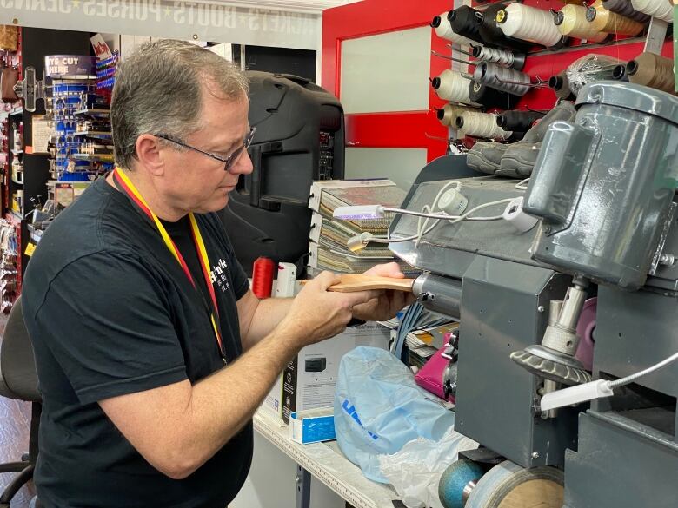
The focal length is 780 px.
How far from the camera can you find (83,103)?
17.7 feet

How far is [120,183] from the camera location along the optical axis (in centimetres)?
149

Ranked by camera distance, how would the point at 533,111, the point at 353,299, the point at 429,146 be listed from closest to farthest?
1. the point at 353,299
2. the point at 533,111
3. the point at 429,146

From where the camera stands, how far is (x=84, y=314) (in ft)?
4.26

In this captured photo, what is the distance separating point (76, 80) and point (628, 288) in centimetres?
515

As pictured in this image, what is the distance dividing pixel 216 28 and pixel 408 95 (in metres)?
0.82

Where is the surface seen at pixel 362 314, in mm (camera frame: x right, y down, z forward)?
(53, 136, 1732)

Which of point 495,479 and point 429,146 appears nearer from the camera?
point 495,479

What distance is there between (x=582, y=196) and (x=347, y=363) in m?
1.30

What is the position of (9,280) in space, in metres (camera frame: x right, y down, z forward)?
(-2.94, 0.24, 6.94)

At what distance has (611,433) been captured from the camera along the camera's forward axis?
1.02 m

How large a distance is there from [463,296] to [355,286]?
37 cm

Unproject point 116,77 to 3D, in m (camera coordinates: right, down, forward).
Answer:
(-0.43, -0.34, 1.50)

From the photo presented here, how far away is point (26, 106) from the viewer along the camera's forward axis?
6367mm

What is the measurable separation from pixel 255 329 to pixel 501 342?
33.3 inches

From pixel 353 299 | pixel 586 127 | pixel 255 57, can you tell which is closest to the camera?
pixel 586 127

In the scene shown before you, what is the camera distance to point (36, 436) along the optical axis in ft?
11.6

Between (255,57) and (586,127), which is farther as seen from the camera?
(255,57)

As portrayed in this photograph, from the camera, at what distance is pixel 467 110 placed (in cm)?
239

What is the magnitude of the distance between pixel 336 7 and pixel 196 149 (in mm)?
1975

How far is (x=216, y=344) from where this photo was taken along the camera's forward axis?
5.06 feet

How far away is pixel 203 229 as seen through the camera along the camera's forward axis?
1713 mm
